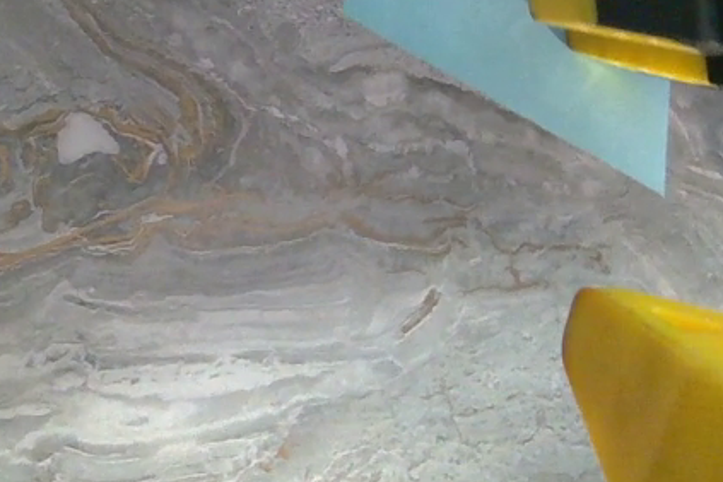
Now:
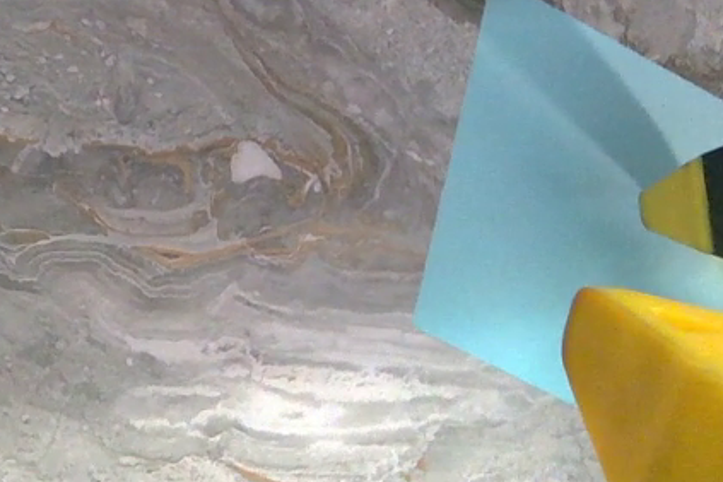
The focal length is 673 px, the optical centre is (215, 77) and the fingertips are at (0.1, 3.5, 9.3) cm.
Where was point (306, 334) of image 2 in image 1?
[151, 328]
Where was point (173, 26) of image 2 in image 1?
out of view
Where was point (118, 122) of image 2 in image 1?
out of view
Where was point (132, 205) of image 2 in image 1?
out of view
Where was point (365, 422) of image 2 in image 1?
[219, 416]
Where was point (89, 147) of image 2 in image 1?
out of view
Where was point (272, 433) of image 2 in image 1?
[113, 445]
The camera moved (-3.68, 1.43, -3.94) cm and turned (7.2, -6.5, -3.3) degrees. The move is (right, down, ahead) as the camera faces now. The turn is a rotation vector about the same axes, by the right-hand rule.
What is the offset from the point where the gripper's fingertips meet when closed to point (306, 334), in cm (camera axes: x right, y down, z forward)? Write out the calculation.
Match in image 1: (151, 328)
Lens distortion: small
Without the rotation = (151, 328) rotated by (-7.2, 6.5, 3.3) degrees = (209, 426)
Shift in x = 209 - 306 = -97 px
Pixels from centre = 209 - 215 = -6 px
Depth = (focal length * move right - pixels from centre * move ahead) / shift = (673 * (-3.68) - (-6) * (-3.94)) / (-97) = (-2476.64 - 23.64) / (-97) = -2500.28 / (-97) = 25.8 cm
Right of the camera = (x - centre x) * depth / focal length = (306 - 215) * 25.8 / 673 = 3.5 cm
Down from the camera = (y - centre y) * depth / focal length = (334 - 77) * 25.8 / 673 = 9.9 cm
From the fingertips = (right, down, depth) - fingertips = (3.5, 9.9, 25.8) - (0.1, 3.5, 9.3) = (3.4, 6.4, 16.5) cm
Between the fingers? no
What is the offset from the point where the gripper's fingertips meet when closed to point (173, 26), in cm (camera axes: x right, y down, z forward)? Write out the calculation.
Match in image 1: out of view, so can't triangulate
Depth ≈ 29.3 cm
Right of the camera = (x - centre x) * depth / focal length = (173 - 215) * 29.3 / 673 = -1.8 cm
Down from the camera = (y - centre y) * depth / focal length = (26 - 77) * 29.3 / 673 = -2.2 cm
From the fingertips = (right, down, depth) - fingertips = (-1.8, -2.2, 29.3) - (0.1, 3.5, 9.3) = (-1.9, -5.7, 20.0) cm
Between the fingers? no
